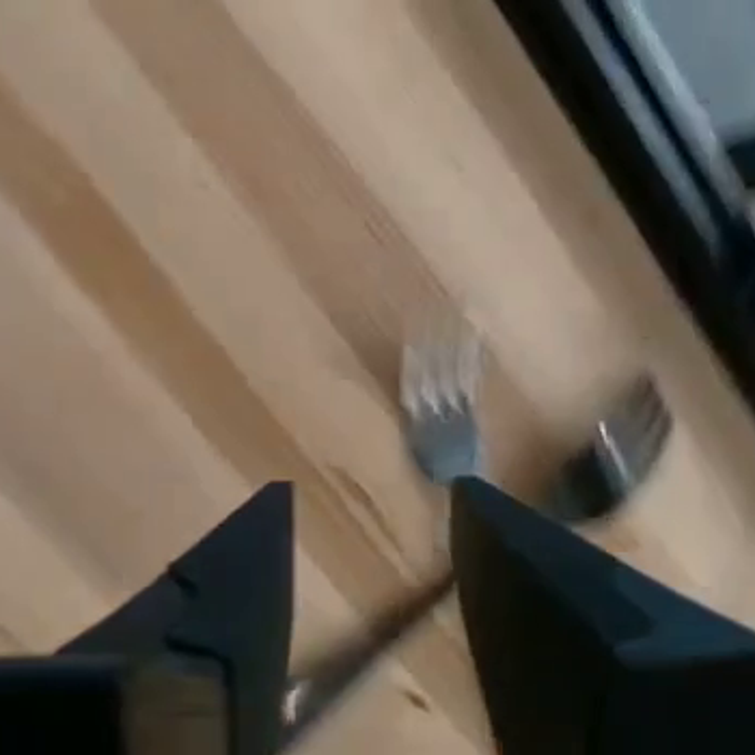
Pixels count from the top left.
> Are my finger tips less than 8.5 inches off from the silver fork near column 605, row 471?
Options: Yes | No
Yes
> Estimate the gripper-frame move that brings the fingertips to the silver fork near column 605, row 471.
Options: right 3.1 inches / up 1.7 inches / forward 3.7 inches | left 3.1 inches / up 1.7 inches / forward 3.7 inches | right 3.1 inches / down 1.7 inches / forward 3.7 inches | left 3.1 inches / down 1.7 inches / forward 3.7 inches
right 3.1 inches / down 1.7 inches / forward 3.7 inches
